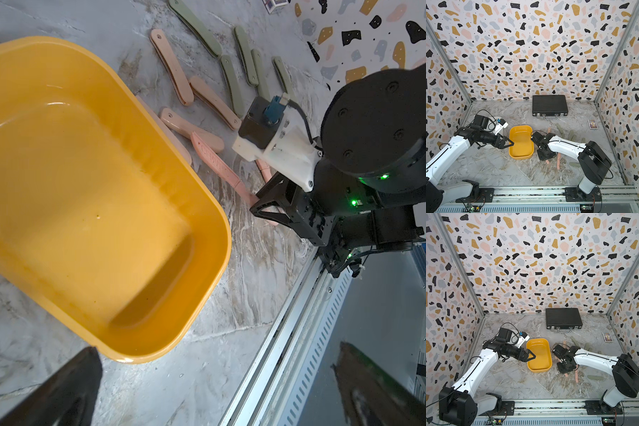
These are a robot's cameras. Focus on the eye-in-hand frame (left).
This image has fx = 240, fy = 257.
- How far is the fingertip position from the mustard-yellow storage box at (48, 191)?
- The distance from the fingertips to the mustard-yellow storage box at (48, 191) is 21.4 centimetres.
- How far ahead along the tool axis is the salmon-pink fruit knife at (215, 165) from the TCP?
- Only counting the approach direction, the salmon-pink fruit knife at (215, 165) is forward of the fingertip plane by 24.9 centimetres.
